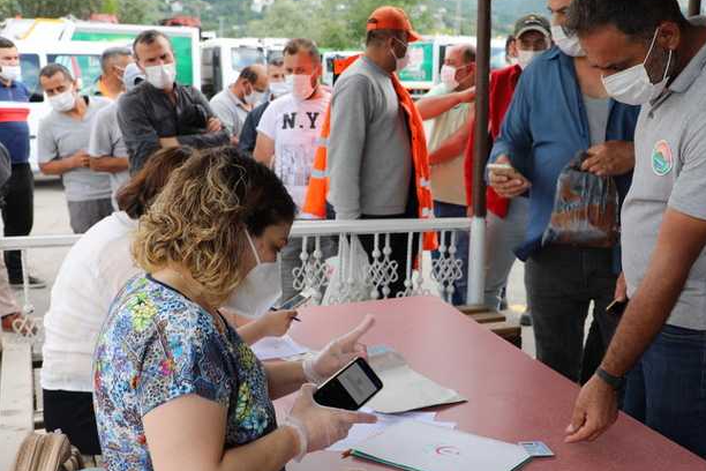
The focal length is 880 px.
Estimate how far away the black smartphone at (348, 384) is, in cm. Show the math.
Edges: (315, 403), (369, 362)
Actual size across the view ≈ 14.0 cm
Size in the image = √((369 - 315)² + (403 - 362)²) = 68 px
Depth = focal length × actual size / size in the image = 880 × 14.0 / 68 = 181.2 cm
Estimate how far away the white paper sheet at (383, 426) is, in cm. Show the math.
Edges: (330, 450), (453, 421)
Actual size across the view ≈ 28.3 cm
Size in the image = √((453 - 330)² + (450 - 421)²) = 126 px
Depth = focal length × actual size / size in the image = 880 × 28.3 / 126 = 197.7 cm
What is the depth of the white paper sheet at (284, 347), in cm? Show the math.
Edges: (252, 350), (309, 349)
Actual size across the view ≈ 15.7 cm
Size in the image = √((309 - 252)² + (350 - 349)²) = 57 px
Depth = focal length × actual size / size in the image = 880 × 15.7 / 57 = 242.4 cm
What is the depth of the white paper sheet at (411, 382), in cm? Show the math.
Edges: (369, 401), (464, 401)
Actual size across the view ≈ 23.4 cm
Size in the image = 464 - 369 = 95 px
Depth = focal length × actual size / size in the image = 880 × 23.4 / 95 = 216.8 cm
